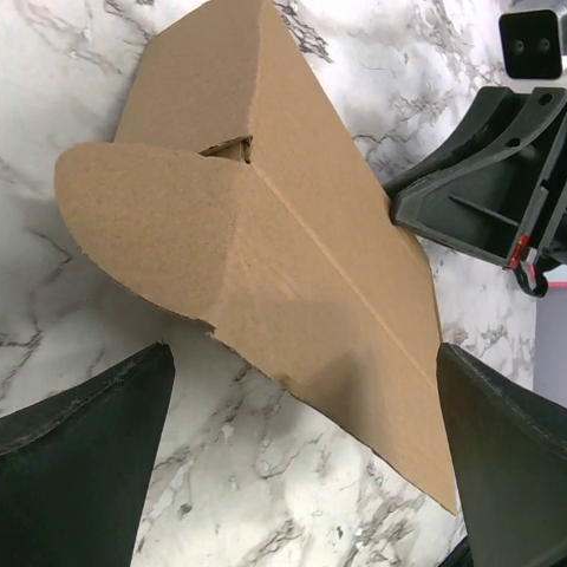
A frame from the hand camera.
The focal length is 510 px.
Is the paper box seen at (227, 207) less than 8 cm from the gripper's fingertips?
yes
